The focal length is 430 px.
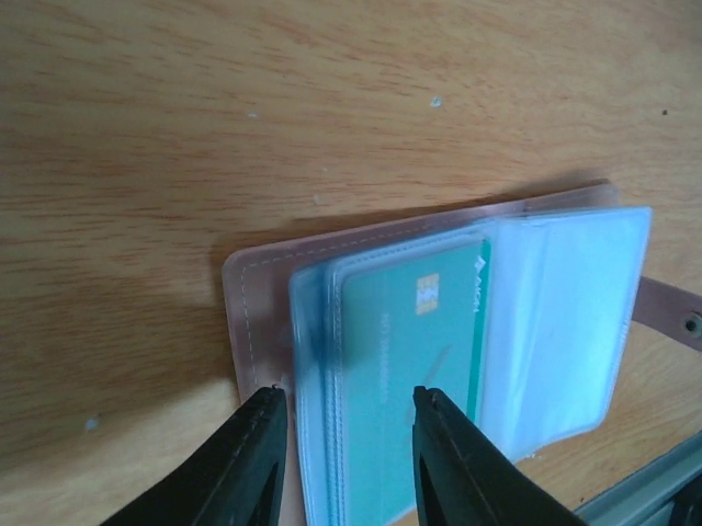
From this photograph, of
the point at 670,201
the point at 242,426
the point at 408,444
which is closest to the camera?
the point at 242,426

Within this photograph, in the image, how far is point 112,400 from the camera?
93 millimetres

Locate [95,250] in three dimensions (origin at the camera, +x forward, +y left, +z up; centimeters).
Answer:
(8.4, 5.0, 0.2)

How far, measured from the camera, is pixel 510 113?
0.437ft

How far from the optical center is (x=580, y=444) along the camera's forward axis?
0.222m

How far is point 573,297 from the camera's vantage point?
0.149 metres

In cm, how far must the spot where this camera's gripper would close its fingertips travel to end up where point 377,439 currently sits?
3.4

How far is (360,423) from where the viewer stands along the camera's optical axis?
11.8cm

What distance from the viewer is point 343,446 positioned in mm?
117

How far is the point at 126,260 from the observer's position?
0.088 meters

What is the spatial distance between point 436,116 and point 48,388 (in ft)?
0.369

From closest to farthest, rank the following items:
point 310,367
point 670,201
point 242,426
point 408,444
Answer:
1. point 242,426
2. point 310,367
3. point 408,444
4. point 670,201

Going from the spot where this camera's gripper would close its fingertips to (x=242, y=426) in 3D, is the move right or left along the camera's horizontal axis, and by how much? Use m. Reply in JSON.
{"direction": "left", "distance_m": 0.019}

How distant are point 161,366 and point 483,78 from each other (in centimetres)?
11.5

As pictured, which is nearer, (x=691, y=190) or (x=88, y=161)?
(x=88, y=161)

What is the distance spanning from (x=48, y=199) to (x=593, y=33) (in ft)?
0.545

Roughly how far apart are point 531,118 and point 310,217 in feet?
0.274

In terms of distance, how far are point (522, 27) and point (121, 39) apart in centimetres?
11.0

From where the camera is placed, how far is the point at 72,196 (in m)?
0.080

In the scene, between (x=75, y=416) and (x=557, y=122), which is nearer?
(x=75, y=416)

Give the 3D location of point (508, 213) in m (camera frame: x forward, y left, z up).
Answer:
(0.140, -0.053, 0.015)

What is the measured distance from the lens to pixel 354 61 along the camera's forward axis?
102mm

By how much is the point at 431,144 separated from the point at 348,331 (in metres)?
0.057

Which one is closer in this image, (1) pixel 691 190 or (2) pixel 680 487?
(1) pixel 691 190

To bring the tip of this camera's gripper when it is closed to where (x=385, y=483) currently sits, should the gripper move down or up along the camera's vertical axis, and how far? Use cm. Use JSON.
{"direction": "down", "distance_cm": 3.5}

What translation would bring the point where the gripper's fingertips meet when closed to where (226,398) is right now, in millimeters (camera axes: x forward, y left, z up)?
(12, 31, -1)

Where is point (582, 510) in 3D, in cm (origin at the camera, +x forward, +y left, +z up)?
(25.5, -14.1, -15.0)
